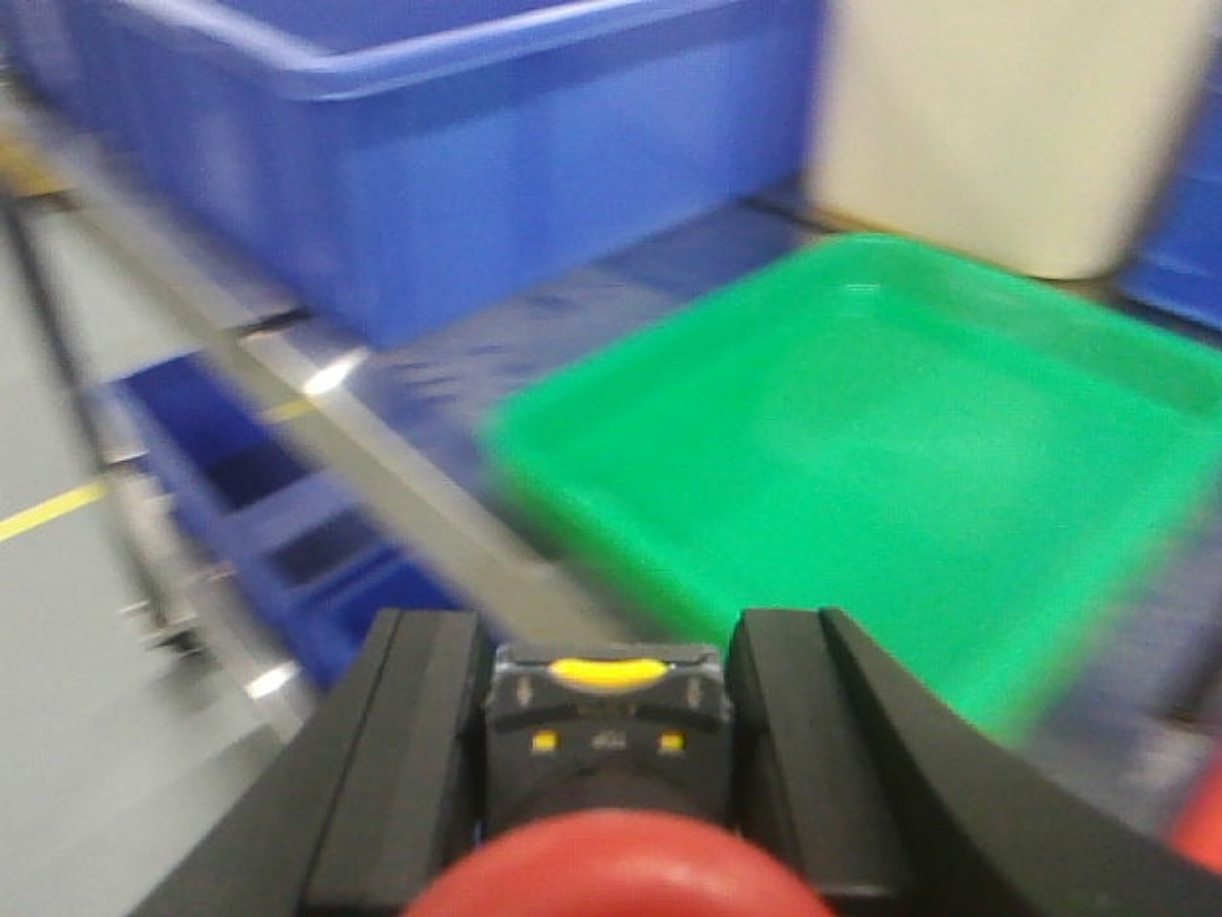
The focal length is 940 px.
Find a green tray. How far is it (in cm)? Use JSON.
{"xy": [892, 430], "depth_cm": 47.5}
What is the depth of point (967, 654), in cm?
35.8
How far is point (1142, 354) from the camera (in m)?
0.48
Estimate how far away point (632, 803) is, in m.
0.10
